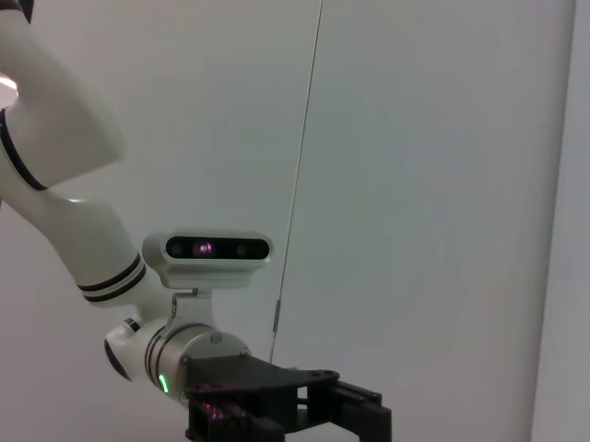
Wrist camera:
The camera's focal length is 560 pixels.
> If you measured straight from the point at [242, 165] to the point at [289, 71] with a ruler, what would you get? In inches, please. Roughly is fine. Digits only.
5
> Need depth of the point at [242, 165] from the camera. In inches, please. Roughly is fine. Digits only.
28
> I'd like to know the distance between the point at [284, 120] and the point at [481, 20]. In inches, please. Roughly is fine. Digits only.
12
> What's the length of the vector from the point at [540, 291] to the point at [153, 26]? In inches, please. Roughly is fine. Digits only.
24
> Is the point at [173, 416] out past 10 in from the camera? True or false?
true
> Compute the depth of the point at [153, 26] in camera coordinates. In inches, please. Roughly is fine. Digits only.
28
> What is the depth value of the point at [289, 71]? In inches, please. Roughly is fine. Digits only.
28
